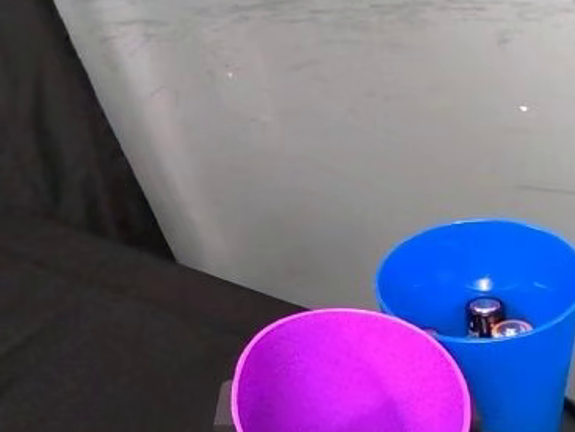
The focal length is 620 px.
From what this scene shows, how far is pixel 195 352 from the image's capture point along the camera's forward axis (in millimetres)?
471

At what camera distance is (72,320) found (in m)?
0.55

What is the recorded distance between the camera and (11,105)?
89.2 centimetres

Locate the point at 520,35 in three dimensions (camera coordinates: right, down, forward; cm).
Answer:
(21.6, -16.7, 55.9)

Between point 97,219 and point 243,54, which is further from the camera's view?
point 97,219

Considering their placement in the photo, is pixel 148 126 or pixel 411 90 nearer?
pixel 411 90

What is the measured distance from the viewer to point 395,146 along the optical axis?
72.8 centimetres

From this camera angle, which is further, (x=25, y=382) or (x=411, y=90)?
(x=411, y=90)

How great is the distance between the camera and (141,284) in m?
0.57

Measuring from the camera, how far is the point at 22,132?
0.91 m

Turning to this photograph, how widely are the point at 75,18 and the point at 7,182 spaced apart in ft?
0.97

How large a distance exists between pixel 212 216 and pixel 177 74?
265 mm

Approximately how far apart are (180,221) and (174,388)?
0.73 meters

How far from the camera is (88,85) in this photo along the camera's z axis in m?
0.90

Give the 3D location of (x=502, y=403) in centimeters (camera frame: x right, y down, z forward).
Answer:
(6.2, 5.4, 17.9)

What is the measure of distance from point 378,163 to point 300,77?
0.14m

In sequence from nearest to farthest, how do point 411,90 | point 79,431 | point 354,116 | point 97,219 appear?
point 79,431, point 411,90, point 354,116, point 97,219

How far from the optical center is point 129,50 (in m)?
0.96

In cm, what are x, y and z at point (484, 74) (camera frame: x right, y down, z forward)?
(19.6, -14.1, 60.3)

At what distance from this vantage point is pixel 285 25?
0.73m

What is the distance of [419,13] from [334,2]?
0.10 m

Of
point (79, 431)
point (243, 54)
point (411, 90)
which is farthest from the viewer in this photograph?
point (243, 54)

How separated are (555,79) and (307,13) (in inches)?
11.29
